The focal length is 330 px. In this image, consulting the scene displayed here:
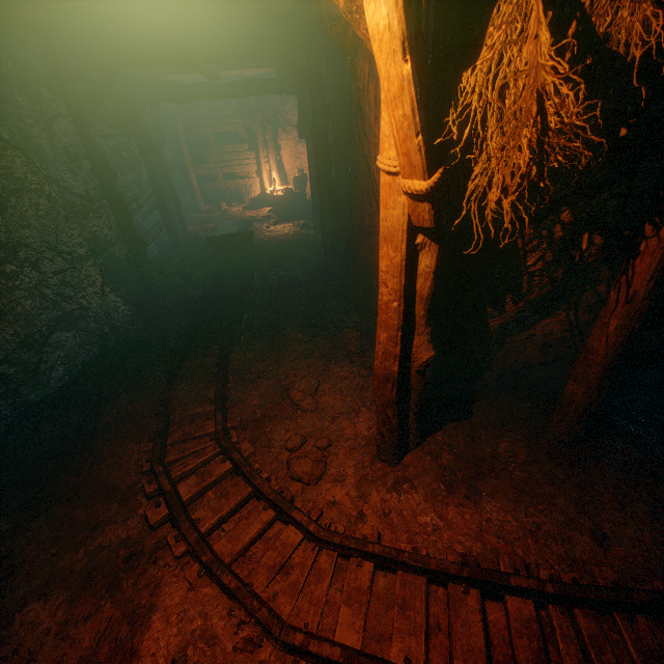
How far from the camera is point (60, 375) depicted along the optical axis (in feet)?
17.2

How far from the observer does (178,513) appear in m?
3.19

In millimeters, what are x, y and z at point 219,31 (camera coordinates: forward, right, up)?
(5941, -2015, 5375)

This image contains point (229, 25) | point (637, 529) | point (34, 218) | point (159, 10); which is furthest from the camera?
point (229, 25)

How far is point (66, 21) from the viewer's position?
4.64m

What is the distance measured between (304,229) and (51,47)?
23.0ft

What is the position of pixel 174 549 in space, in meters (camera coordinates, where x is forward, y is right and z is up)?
(3.00, -1.42, -1.97)

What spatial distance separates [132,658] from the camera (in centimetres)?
236

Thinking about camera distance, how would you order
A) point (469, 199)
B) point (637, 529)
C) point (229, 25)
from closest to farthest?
point (469, 199) < point (637, 529) < point (229, 25)

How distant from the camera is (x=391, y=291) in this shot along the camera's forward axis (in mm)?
2441

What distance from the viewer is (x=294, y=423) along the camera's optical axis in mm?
4195

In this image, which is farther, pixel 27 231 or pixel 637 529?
pixel 27 231

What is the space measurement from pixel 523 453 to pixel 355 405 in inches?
77.8

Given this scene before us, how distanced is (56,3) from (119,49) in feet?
6.52

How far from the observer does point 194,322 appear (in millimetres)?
6176

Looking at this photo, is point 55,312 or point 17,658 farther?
point 55,312

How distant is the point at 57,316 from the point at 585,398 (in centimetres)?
714

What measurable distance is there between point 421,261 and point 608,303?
173 cm

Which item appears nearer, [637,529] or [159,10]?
[637,529]

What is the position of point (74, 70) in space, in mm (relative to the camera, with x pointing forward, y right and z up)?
(5461, -4241, 4309)

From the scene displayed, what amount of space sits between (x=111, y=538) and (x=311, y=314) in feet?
14.2

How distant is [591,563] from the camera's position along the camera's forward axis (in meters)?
2.71

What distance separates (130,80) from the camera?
746cm
